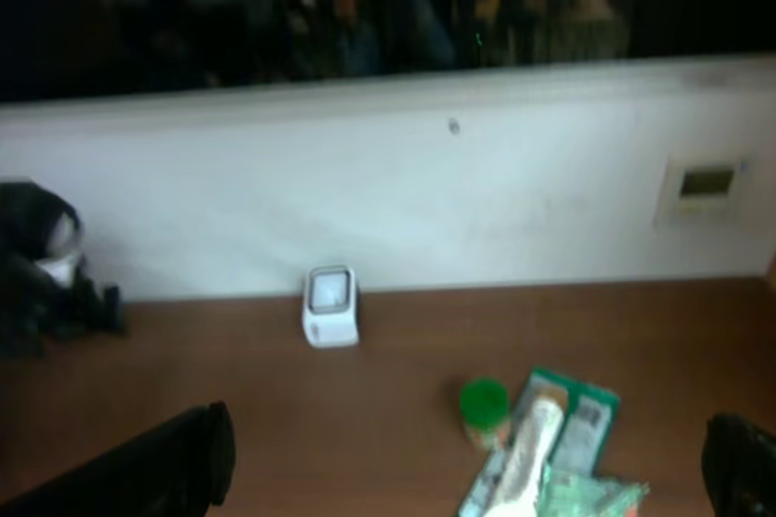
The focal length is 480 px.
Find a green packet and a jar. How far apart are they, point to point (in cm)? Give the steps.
Green packet: pixel (592, 402), depth ≈ 70.9 cm
Jar: pixel (483, 397), depth ≈ 64.2 cm
Gap across the image ≈ 16.8 cm
Depth gap = 70.9 − 64.2 = 6.7 cm
Distance = √(gap across the image² + depth gap²) = √(16.8² + 6.7²) = 18.1 cm
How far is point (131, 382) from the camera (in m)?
0.787
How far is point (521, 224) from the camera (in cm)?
84.1
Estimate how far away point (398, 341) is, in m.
0.827
